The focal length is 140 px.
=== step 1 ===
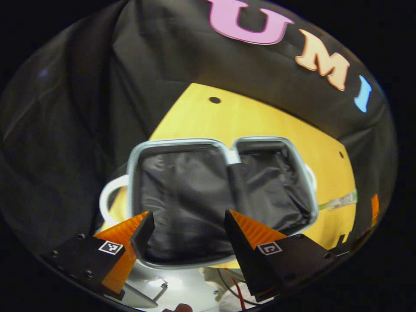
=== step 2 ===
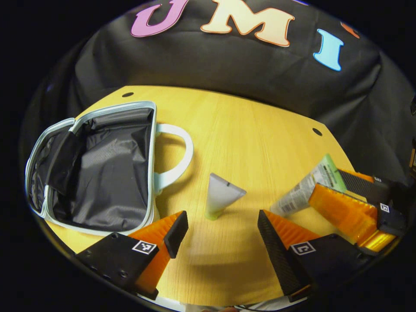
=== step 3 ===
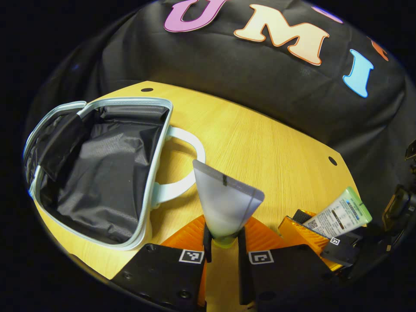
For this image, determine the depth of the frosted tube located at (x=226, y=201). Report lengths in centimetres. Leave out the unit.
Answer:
7.2
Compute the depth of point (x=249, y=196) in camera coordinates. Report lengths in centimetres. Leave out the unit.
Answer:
6.6
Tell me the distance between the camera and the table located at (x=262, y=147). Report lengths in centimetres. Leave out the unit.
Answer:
36.7
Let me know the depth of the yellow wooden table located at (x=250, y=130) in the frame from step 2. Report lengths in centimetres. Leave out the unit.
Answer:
40.6
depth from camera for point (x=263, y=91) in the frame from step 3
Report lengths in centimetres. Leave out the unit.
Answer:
44.7
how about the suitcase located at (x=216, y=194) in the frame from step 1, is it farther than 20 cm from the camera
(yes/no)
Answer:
yes
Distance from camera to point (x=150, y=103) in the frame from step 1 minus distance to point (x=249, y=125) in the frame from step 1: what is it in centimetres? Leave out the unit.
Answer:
23.0
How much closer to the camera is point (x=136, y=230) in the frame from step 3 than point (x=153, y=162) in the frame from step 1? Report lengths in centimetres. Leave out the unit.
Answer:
19.4
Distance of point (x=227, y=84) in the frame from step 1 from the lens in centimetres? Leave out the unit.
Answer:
59.6
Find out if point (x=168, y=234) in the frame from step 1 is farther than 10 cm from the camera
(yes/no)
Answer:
yes
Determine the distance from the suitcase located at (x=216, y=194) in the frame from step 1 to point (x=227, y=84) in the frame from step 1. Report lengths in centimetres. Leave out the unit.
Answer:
58.4
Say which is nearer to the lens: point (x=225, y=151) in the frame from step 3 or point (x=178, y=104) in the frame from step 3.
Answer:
point (x=225, y=151) in the frame from step 3
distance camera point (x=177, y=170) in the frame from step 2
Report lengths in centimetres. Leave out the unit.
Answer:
22.1
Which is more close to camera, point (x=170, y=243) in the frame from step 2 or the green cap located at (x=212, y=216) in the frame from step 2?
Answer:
point (x=170, y=243) in the frame from step 2
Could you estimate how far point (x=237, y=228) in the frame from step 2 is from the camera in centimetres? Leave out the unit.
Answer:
20.6
